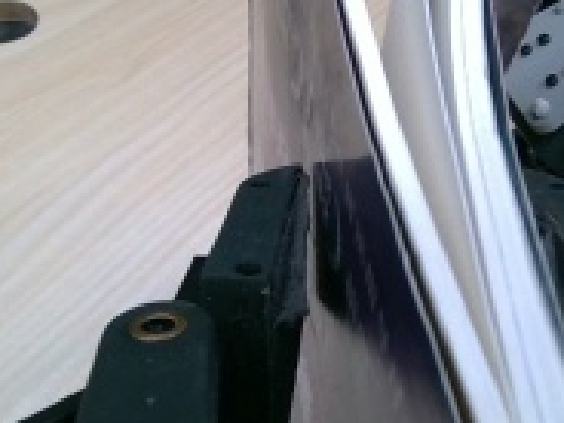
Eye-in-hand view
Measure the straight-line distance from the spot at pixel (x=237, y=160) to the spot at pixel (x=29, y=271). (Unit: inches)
The Euclidean distance from the spot at pixel (x=237, y=160) to the spot at pixel (x=29, y=271) measures 5.1 inches.
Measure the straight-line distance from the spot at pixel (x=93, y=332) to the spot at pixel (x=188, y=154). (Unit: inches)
The Euclidean distance from the spot at pixel (x=93, y=332) to the spot at pixel (x=188, y=154) measures 4.9 inches.
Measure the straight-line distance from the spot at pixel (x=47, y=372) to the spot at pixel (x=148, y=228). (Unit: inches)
The Euclidean distance from the spot at pixel (x=47, y=372) to the spot at pixel (x=148, y=228) measures 3.6 inches.
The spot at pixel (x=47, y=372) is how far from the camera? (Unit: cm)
Looking through the camera, the spot at pixel (x=47, y=372) is about 32.0 centimetres away.
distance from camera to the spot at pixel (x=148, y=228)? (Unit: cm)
From the viewpoint of this photo, the spot at pixel (x=148, y=228) is 37.3 centimetres away.
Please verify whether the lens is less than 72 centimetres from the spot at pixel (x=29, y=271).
Yes
